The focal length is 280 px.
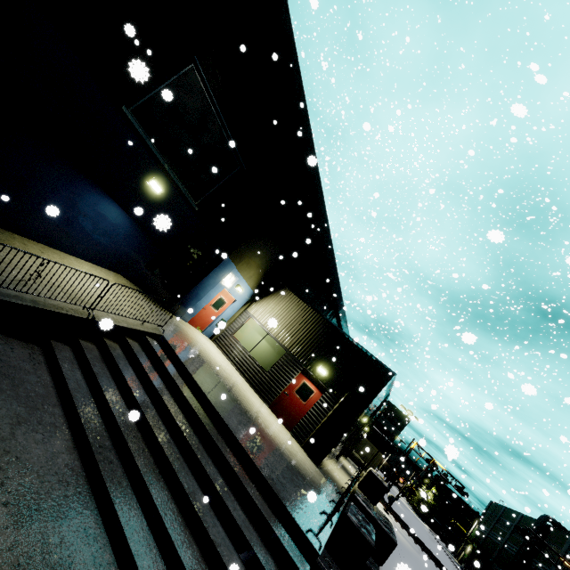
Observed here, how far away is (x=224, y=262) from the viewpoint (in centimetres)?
1303

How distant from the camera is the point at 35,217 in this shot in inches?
308

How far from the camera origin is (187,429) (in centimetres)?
630

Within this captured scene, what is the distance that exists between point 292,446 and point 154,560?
7.49 metres

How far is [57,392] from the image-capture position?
554cm

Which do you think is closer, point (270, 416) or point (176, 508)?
point (176, 508)

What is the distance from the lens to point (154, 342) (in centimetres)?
834

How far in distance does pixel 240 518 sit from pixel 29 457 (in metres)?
3.53

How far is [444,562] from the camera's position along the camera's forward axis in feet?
136

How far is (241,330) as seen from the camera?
15.8 meters

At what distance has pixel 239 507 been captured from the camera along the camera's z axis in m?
5.48

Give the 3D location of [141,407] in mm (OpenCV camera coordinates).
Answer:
(-3042, 2590, 6027)

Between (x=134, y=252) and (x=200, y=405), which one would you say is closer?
(x=200, y=405)

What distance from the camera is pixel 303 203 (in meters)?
14.5

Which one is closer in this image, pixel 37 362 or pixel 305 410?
pixel 37 362

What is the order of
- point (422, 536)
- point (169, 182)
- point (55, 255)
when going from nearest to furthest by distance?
point (55, 255) < point (169, 182) < point (422, 536)

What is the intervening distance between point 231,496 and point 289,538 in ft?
4.42

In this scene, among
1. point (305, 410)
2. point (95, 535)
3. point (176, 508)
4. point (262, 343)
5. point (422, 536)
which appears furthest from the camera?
point (422, 536)

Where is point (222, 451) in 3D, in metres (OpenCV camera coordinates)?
(-1.35, 3.59, 6.13)

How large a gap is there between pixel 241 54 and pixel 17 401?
35.2 feet

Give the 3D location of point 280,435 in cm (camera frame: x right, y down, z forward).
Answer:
(-15, 569, 1075)

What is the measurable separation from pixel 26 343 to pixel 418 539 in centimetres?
4556

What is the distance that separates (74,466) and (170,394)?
2.59 meters
